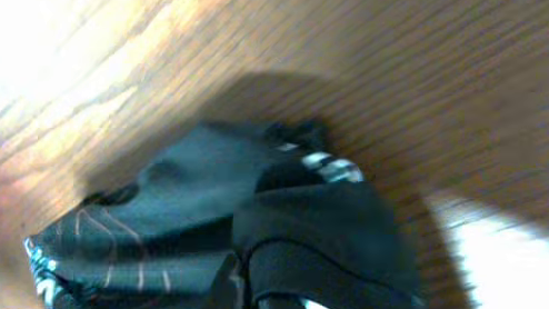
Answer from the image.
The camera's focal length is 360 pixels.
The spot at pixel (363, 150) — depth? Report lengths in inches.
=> 4.9 in
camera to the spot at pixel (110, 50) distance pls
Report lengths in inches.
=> 6.9 in
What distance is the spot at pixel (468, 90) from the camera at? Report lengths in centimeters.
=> 10.8 cm
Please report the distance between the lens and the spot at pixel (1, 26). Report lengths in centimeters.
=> 22.3 cm
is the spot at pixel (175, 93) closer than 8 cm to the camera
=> nope
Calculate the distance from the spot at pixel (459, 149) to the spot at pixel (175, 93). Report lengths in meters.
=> 0.114 m
